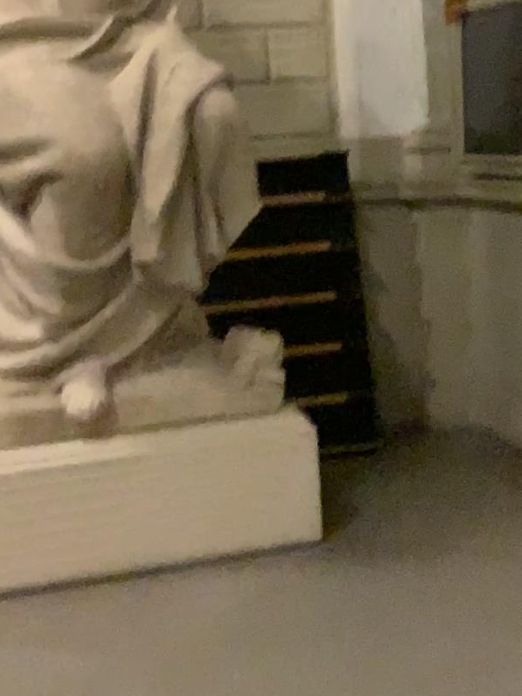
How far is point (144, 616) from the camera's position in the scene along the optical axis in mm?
4713

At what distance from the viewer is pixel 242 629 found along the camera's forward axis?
4.53 meters

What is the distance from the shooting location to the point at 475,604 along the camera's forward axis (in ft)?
15.0

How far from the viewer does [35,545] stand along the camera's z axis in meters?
5.10

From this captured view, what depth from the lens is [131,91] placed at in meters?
4.93
